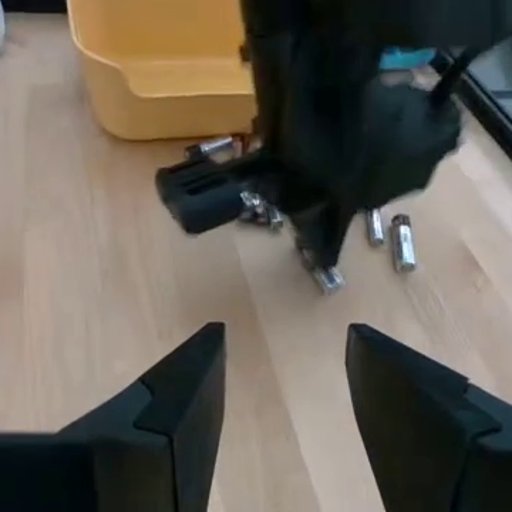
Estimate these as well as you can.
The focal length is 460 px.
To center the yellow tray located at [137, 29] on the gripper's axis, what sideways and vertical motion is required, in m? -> 0.104 metres to the left, then 0.103 metres up
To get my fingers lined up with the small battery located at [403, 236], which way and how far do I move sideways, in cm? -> 10.5 centimetres to the right
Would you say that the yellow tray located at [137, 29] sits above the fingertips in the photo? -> yes
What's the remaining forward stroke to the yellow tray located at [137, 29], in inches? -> approx. 13.6 inches
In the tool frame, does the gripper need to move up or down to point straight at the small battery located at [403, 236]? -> down
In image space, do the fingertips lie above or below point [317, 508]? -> above
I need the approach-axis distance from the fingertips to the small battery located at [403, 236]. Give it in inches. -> approx. 8.9 inches
